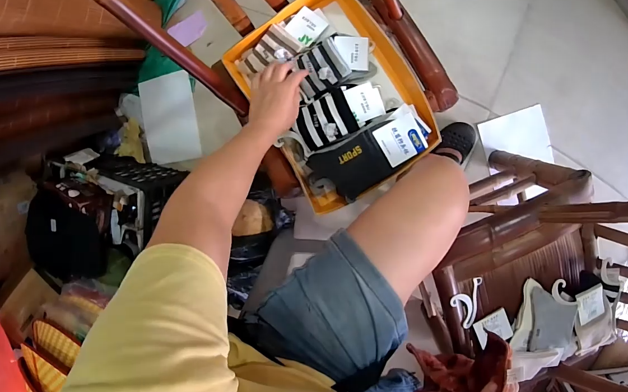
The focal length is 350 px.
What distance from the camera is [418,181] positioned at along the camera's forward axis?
446 mm

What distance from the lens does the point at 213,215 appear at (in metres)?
0.336

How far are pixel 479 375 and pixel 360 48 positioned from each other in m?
0.562

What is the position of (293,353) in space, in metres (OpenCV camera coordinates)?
(-0.028, 0.219, 0.440)

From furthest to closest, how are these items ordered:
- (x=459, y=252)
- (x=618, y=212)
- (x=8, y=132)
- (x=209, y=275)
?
(x=8, y=132), (x=459, y=252), (x=618, y=212), (x=209, y=275)

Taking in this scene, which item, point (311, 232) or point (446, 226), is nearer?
point (446, 226)

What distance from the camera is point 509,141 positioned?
0.839 m

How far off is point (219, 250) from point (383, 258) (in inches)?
8.48

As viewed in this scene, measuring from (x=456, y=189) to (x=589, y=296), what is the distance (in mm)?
335

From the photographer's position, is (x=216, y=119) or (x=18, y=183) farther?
(x=216, y=119)

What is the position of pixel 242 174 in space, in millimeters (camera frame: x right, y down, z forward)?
(-87, -26, 414)

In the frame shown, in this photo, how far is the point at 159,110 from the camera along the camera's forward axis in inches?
39.28

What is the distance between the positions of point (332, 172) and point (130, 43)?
2.766 feet

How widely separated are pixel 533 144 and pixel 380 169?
0.589 meters

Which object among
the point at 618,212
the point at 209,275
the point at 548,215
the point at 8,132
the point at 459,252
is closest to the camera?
the point at 209,275

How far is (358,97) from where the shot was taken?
1.860 ft

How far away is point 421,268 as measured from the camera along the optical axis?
1.510ft

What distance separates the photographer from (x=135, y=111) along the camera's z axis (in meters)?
1.009

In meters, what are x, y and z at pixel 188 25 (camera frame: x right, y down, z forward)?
(-0.404, -0.537, 0.949)

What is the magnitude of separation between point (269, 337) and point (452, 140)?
68.9 cm

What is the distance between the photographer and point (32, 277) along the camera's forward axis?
644 mm

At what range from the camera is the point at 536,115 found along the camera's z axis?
0.811 metres
